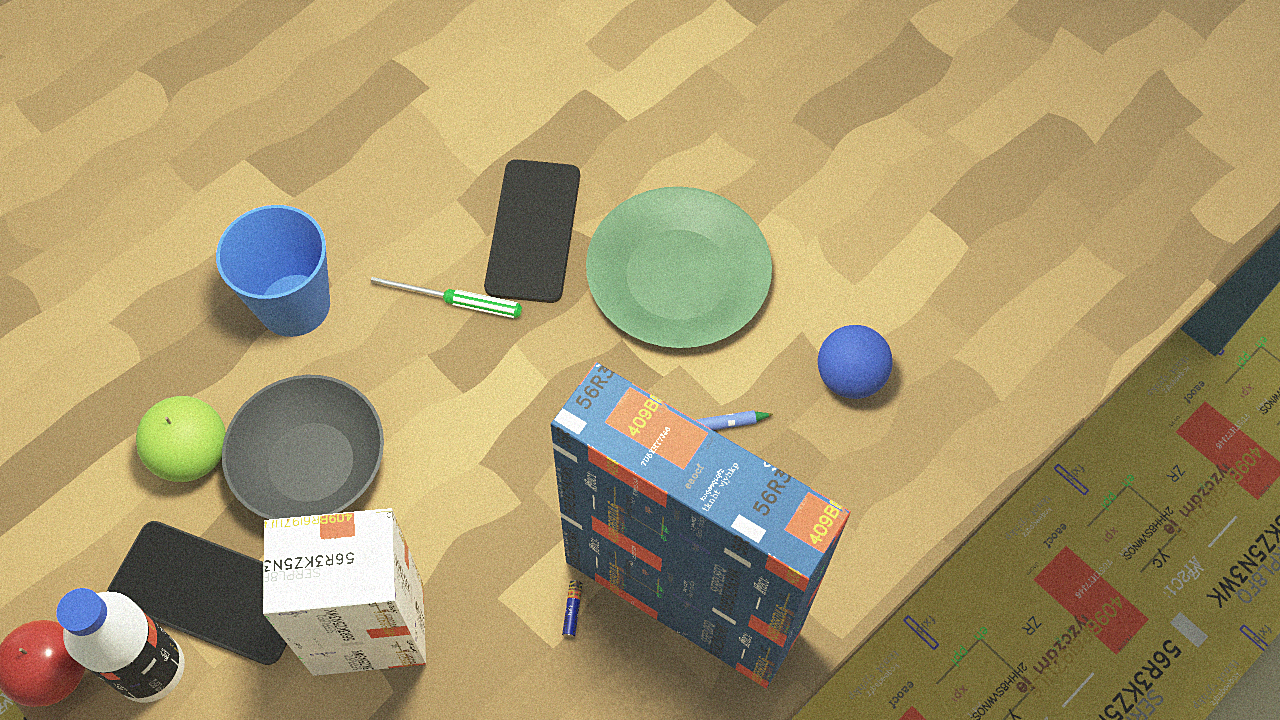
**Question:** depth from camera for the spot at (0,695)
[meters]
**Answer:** 1.9 meters

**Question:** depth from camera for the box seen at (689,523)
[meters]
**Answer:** 0.9 meters

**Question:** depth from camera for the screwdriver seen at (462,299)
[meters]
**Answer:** 1.2 meters

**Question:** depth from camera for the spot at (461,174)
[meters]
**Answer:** 1.3 meters

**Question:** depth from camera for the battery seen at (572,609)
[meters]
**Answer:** 1.1 meters

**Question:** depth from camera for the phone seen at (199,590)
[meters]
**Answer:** 1.1 meters

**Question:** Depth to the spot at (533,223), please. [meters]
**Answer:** 1.3 meters

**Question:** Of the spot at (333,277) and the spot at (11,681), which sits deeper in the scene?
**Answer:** The spot at (333,277)

